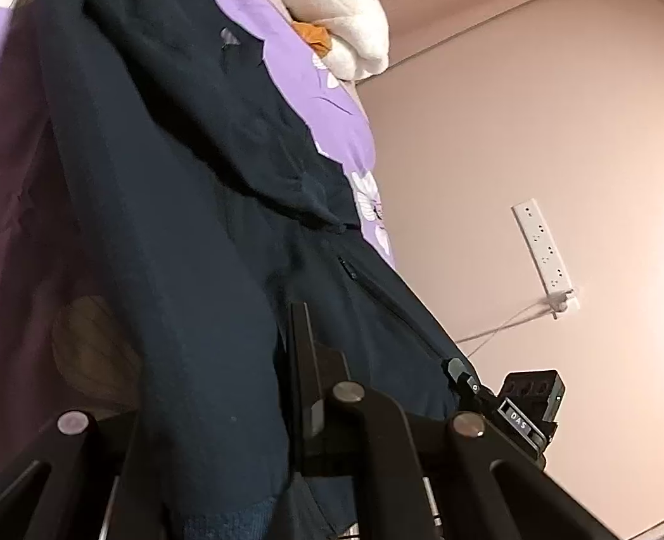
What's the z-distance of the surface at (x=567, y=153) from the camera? 118.2cm
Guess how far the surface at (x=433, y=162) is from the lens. 142.0cm
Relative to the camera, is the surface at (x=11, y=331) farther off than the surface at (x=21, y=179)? No
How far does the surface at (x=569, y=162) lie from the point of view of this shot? 117.3cm
